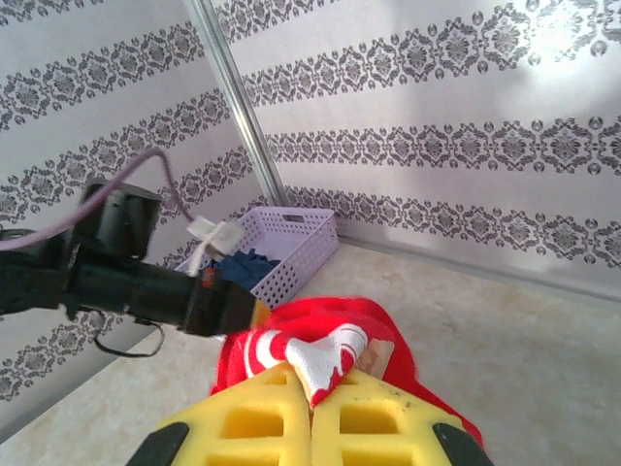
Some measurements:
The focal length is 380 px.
<question>Estimate the camera's range to the spot at pixel (x=531, y=422). Round it.</question>
<answer>40 cm</answer>
<question>What distance separates the spot at pixel (x=173, y=49) from the spot at pixel (x=517, y=214)? Round it.</question>
<answer>70 cm</answer>
<question>From the camera, how far is the spot at pixel (x=595, y=212)? Round it.</question>
<answer>47 cm</answer>
<question>Which lies at the greater depth: the spot at pixel (x=173, y=49) or the spot at pixel (x=517, y=214)?</question>
<answer>the spot at pixel (x=173, y=49)</answer>
<question>please estimate depth for the spot at pixel (x=263, y=247)
Round it.</question>
<answer>92 cm</answer>
<question>What distance is the spot at pixel (x=324, y=92) from the camera at? Round it.</question>
<answer>68 cm</answer>
<question>How much distance separates the camera from the spot at pixel (x=583, y=417)? Round it.</question>
<answer>39 cm</answer>
<question>What's the straight distance from the spot at pixel (x=531, y=422) over to the spot at pixel (x=324, y=92)? Round it.</question>
<answer>58 cm</answer>
